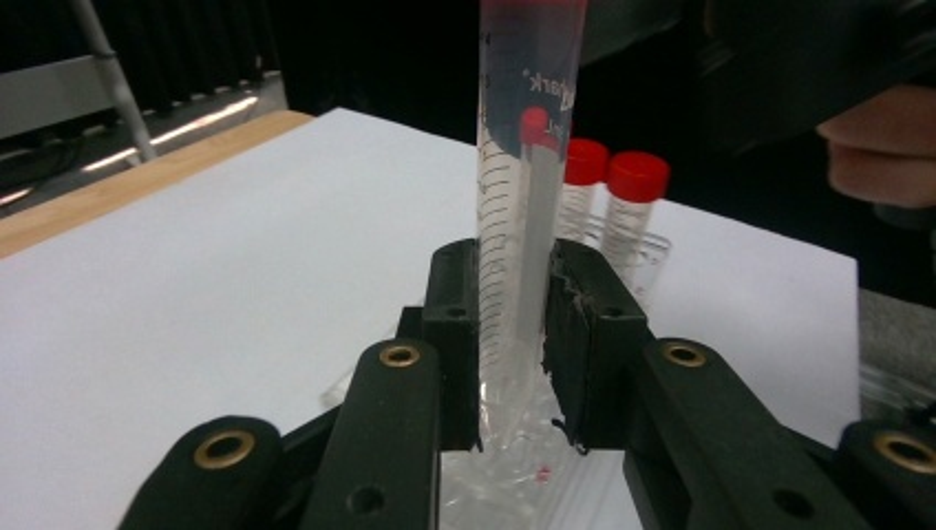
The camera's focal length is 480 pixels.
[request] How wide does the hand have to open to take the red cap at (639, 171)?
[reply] That'd be about 23 mm.
